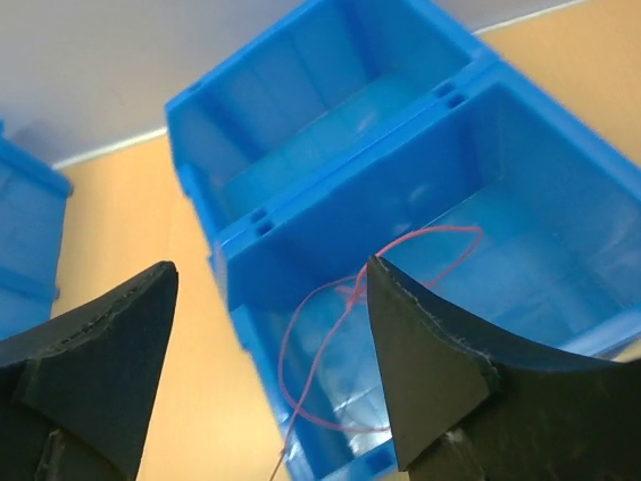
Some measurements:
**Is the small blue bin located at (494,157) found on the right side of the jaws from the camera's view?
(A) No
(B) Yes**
B

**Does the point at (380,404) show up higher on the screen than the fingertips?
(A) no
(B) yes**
A

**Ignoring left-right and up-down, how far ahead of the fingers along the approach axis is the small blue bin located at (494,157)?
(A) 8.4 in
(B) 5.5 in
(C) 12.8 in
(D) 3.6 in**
B

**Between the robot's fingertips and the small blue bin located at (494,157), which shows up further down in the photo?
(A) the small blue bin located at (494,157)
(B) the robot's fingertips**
B

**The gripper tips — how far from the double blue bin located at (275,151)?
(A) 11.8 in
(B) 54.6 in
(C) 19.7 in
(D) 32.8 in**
A

